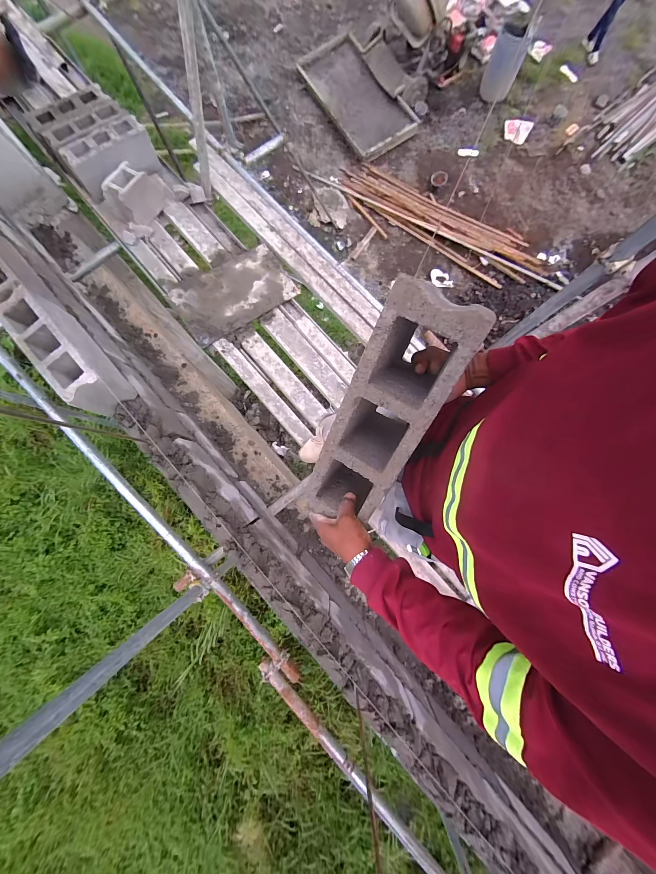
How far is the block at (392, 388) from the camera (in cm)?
48.8
